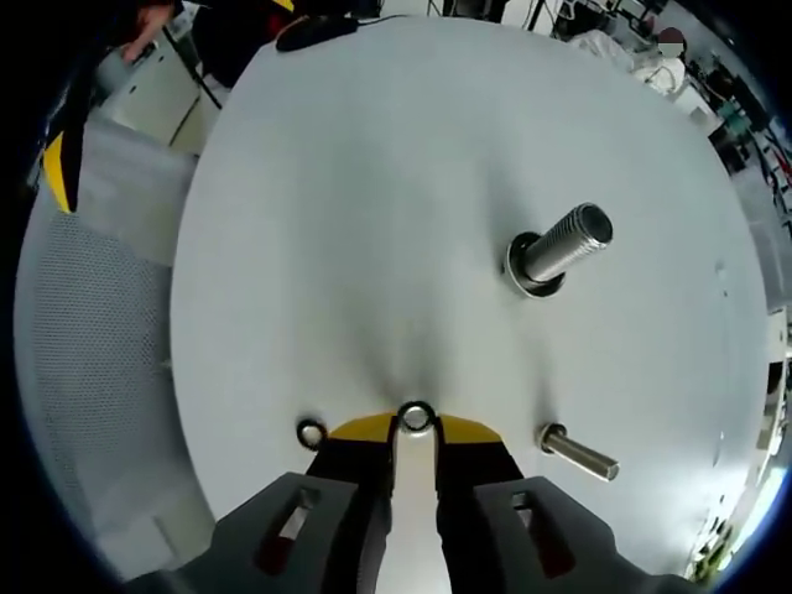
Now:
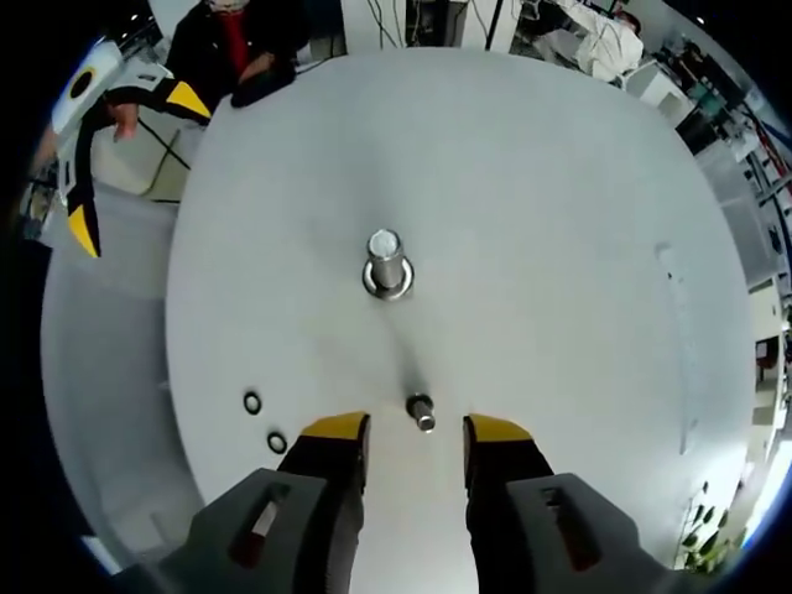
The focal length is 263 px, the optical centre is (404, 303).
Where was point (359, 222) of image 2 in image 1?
[481, 189]
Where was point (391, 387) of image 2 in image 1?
[524, 409]
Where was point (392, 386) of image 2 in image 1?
[526, 407]
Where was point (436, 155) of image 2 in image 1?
[549, 132]
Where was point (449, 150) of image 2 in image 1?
[560, 130]
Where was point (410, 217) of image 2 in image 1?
[539, 195]
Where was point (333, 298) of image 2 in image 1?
[454, 287]
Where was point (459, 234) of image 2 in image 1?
hidden
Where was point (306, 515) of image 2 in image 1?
on the gripper
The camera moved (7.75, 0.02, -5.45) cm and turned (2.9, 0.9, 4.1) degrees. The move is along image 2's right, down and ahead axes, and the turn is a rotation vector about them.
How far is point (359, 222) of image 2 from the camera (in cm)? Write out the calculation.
In image 1: (481, 189)
Lens distortion: too large to triangulate
Depth by eye: about 20.6 cm
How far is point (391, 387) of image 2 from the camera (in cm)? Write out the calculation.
In image 1: (524, 409)
Lens distortion: too large to triangulate
Depth by eye: about 17.8 cm
